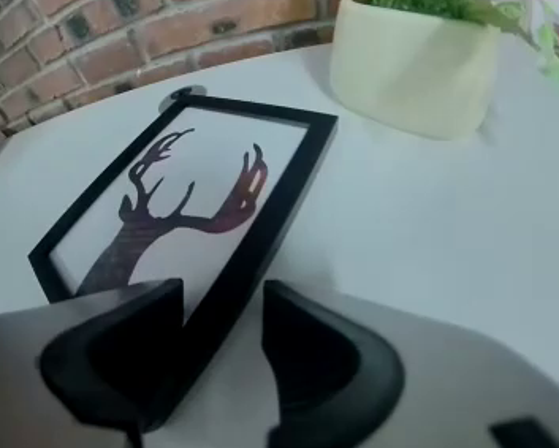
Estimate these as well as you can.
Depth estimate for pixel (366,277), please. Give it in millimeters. About 127 mm.
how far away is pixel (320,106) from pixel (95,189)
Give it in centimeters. About 20.6 cm.
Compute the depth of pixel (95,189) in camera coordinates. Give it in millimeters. About 160 mm.
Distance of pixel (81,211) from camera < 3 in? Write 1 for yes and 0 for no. 0
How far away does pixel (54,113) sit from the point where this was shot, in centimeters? About 27.4 cm.
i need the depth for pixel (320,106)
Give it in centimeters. About 19.0 cm.
